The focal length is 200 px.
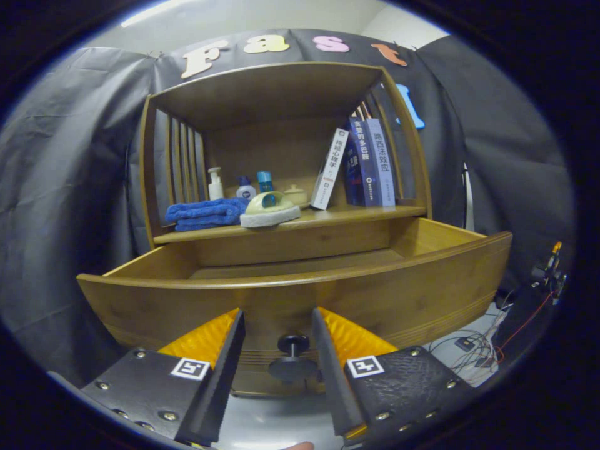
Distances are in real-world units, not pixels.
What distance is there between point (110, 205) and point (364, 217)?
0.863 metres

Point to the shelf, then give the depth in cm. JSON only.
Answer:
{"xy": [351, 215], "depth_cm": 34.4}

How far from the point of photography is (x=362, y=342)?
0.091m

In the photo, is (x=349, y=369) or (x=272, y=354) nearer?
(x=349, y=369)

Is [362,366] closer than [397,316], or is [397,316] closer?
[362,366]

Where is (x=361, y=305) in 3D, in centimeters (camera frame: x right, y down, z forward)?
(4.9, 7.0, 14.2)

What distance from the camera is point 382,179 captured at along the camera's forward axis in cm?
44.7

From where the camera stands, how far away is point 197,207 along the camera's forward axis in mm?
381

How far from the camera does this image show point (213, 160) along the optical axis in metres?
0.650

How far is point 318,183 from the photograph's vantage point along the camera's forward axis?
0.573 m

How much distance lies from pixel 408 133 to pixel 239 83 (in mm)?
394

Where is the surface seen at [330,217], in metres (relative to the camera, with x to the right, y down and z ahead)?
(0.054, -0.014, 0.351)

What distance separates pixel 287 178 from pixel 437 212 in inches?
27.29

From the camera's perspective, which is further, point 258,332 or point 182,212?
point 182,212

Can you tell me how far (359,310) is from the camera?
143 mm

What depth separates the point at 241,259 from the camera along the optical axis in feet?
1.553

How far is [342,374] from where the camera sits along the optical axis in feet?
0.200

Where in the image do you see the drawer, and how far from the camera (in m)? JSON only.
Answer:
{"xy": [314, 294], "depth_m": 0.138}

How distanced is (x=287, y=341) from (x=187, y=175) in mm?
539
